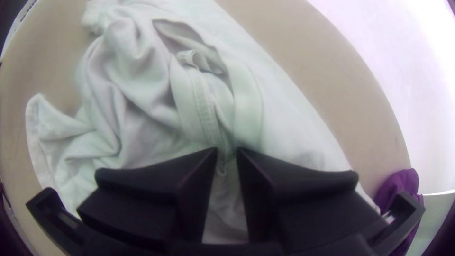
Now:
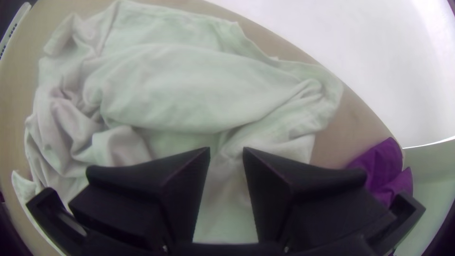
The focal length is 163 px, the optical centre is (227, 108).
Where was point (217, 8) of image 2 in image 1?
[334, 29]
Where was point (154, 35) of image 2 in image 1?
[297, 26]
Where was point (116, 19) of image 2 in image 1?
out of view
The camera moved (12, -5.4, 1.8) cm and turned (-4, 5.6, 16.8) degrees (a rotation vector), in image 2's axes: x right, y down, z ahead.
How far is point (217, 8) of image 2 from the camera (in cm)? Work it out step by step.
Same point in image 1: (334, 29)
Lens distortion: too large to triangulate
Depth by eye ≈ 18.2 cm
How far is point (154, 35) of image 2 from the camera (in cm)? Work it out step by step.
Same point in image 1: (297, 26)
Lens distortion: too large to triangulate
Depth by eye ≈ 15.8 cm
